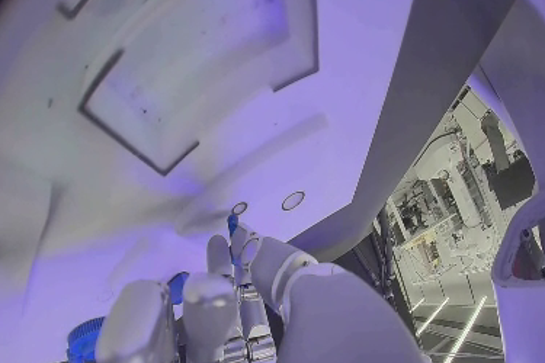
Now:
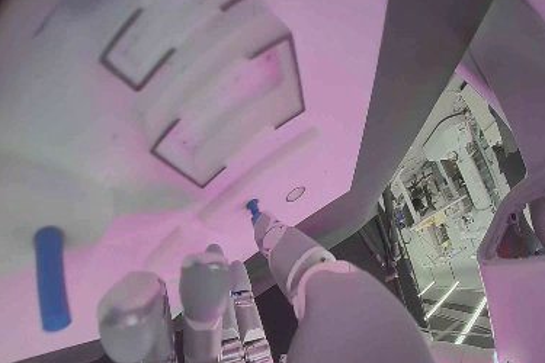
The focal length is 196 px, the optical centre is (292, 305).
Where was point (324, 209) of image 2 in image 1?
[322, 223]
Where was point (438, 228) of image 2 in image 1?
[428, 246]
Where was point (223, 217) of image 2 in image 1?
[203, 224]
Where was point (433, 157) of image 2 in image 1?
[424, 176]
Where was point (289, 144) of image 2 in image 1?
[291, 132]
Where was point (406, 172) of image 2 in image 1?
[397, 190]
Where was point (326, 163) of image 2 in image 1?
[331, 166]
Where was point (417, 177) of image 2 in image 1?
[408, 196]
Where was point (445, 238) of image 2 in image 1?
[435, 256]
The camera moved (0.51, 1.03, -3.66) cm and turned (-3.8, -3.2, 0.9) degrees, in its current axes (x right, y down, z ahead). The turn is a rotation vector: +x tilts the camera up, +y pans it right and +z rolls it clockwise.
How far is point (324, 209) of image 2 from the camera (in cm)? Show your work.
Same point in image 1: (322, 223)
Lens distortion: too large to triangulate
Estimated depth ≈ 30.0 cm
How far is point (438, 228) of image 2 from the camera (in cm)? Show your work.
Same point in image 1: (428, 246)
Lens distortion: too large to triangulate
Estimated depth ≈ 220.8 cm
